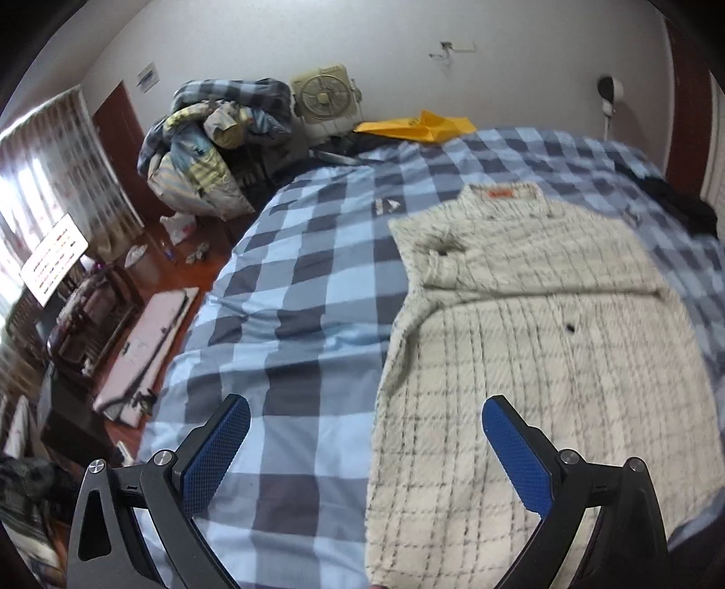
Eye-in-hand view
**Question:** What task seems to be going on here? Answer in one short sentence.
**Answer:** The gripper seems to be folding a shirt on a bed.

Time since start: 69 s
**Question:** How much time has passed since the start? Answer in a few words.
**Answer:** 69 s

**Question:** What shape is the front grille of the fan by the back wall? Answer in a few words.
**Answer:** Round.

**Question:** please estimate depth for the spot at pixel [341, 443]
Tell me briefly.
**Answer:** It's 12.5 inches away.

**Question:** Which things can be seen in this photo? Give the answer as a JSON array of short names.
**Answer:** ["bed", "checked bed cover", "cream shirt", "fan", "yellow bag or cloth", "pile of clothes and bedding", "curtains", "door", "gripper fingers"]

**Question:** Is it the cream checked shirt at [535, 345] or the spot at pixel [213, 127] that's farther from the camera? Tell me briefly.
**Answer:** Farther: the spot at pixel [213, 127]

